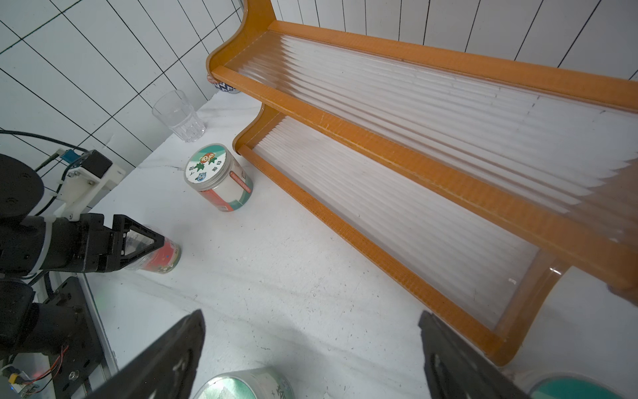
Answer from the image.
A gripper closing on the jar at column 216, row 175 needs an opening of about 7.8 cm.
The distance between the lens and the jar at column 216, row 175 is 35.4 cm.
